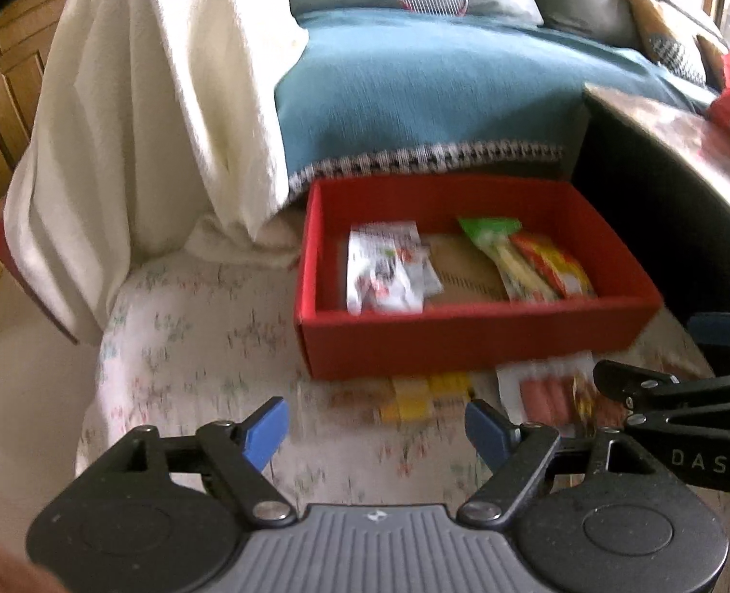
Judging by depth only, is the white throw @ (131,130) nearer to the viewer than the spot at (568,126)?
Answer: yes
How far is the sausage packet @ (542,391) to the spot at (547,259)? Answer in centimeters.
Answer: 12.0 cm
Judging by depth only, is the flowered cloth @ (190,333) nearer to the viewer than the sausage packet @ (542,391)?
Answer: no
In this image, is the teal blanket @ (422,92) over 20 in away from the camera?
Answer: no
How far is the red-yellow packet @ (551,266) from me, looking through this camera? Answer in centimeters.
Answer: 27.7 cm
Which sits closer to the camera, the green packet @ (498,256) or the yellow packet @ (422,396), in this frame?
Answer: the yellow packet
